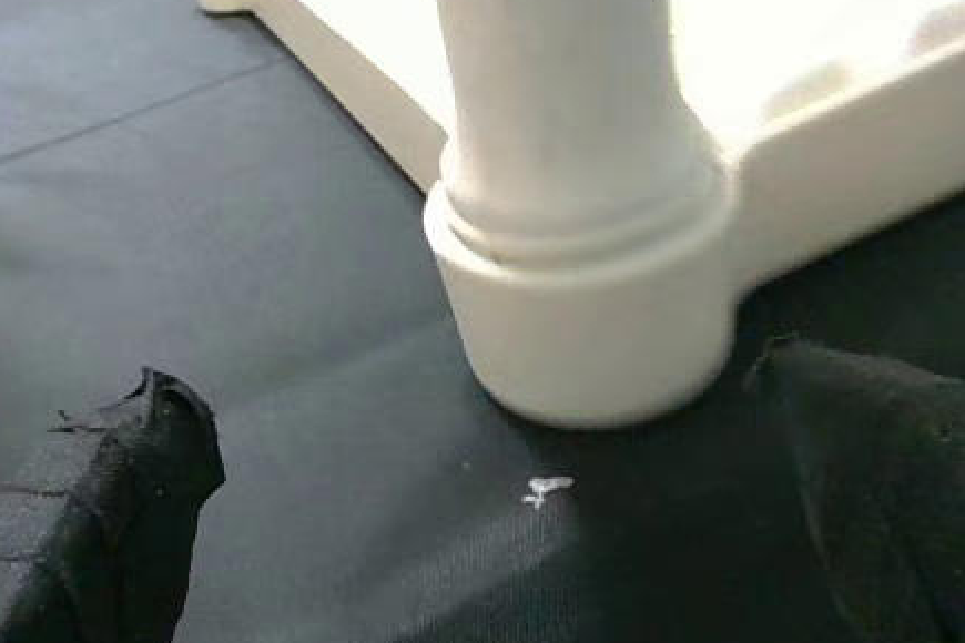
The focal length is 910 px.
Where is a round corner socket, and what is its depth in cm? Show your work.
Position in the image: (602, 342)
Opposite edges: (452, 307), (734, 302)
Size in pixels = sqrt((734 - 452)^2 + (307 - 302)^2) = 282 px
Physical size: about 4.9 cm
Depth = focal length * physical size / size in pixels = 910 * 4.9 / 282 = 15.8 cm
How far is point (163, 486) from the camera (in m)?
0.089
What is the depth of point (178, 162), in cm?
30.1
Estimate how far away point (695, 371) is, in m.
0.161
